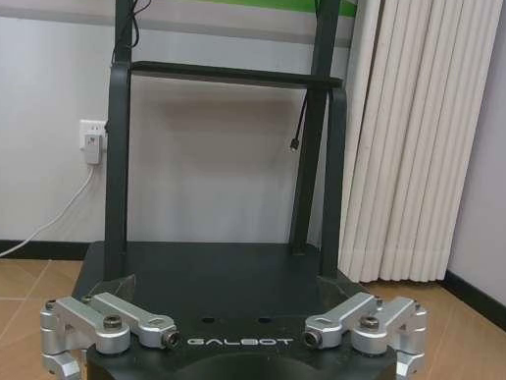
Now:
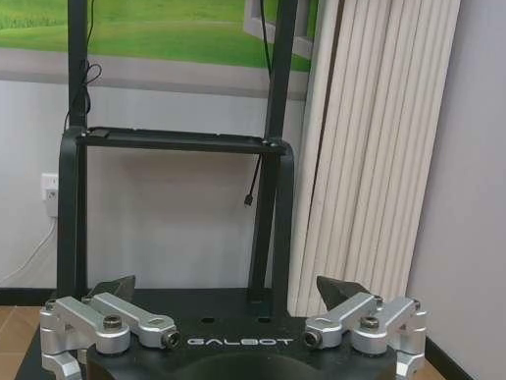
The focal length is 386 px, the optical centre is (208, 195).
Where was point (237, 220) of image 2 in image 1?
[277, 172]
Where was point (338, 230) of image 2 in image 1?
[385, 177]
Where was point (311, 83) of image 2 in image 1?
[358, 26]
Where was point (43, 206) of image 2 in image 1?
[81, 154]
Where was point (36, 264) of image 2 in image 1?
[71, 217]
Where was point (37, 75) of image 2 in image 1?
[79, 15]
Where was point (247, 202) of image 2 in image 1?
[293, 146]
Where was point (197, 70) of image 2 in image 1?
[241, 12]
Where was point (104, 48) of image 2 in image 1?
out of view
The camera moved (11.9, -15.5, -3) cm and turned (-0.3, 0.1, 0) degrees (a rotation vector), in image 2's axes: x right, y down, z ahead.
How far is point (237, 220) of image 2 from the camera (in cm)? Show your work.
In image 1: (277, 172)
Lens distortion: small
Without the rotation = (277, 172) rotated by (0.3, -0.1, 0) degrees = (276, 170)
Parallax in y = 170 - 220 = -50 px
Pixels from centre = 170 - 195 = -25 px
Depth = (focal length * move down - pixels from centre * move ahead) / parallax = (386 * (-15.5) - (-25) * (-3)) / (-50) = (-5983 - 75) / (-50) = -6058 / (-50) = 121.2 cm
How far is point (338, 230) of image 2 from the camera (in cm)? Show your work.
In image 1: (385, 177)
Lens distortion: small
Without the rotation = (385, 177) rotated by (0.3, -0.1, 0) degrees = (384, 175)
Parallax in y = 175 - 230 = -55 px
Pixels from centre = 175 - 195 = -20 px
Depth = (focal length * move down - pixels from centre * move ahead) / parallax = (386 * (-15.5) - (-20) * (-3)) / (-55) = (-5983 - 60) / (-55) = -6043 / (-55) = 109.9 cm
